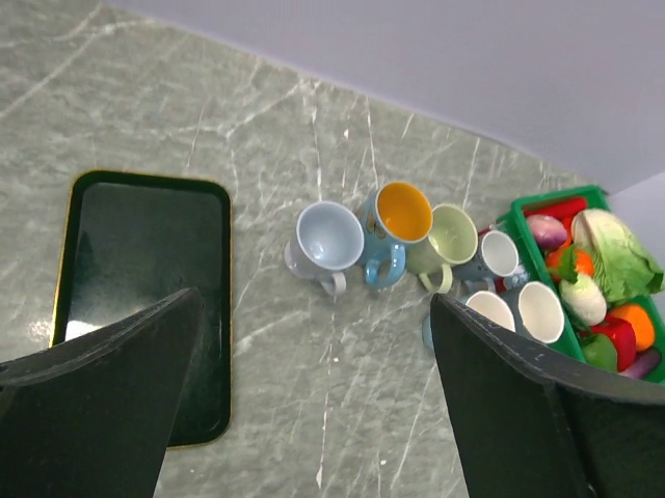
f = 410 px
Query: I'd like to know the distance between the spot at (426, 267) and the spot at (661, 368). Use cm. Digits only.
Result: 50.2
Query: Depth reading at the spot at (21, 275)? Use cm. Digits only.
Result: 42.9
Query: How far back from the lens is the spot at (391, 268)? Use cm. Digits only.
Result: 49.7
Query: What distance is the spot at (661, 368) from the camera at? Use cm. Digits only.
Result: 71.0
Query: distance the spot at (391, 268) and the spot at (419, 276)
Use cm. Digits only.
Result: 12.8
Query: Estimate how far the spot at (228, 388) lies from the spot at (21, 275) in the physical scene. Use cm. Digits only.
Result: 25.3
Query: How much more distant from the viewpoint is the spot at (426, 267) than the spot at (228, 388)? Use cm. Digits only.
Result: 10.8
